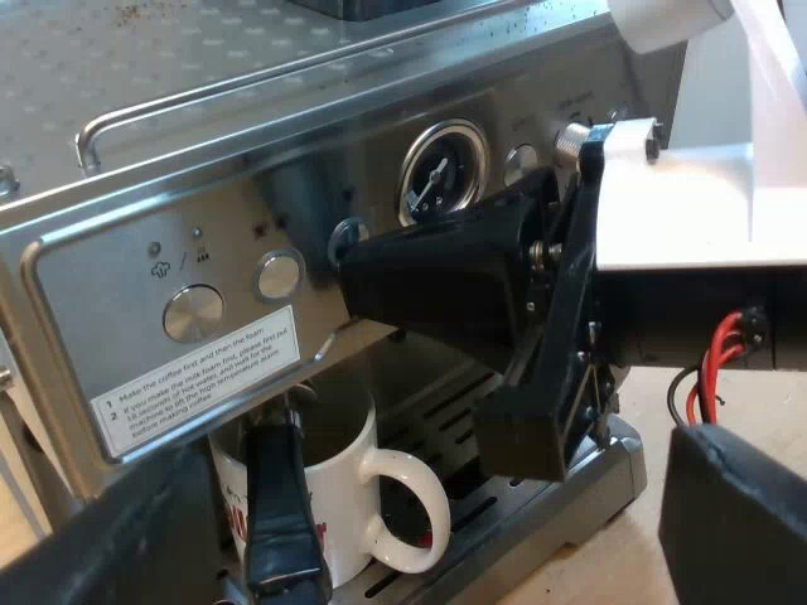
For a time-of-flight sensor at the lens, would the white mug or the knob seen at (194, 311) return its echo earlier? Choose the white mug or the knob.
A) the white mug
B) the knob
B)
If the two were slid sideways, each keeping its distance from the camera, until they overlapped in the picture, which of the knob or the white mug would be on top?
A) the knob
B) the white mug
A)
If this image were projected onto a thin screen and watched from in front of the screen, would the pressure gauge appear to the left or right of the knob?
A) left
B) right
B)
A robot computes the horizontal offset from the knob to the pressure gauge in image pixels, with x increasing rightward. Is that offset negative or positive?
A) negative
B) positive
B)
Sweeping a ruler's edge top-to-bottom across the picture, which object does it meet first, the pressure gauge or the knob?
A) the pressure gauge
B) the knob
A)
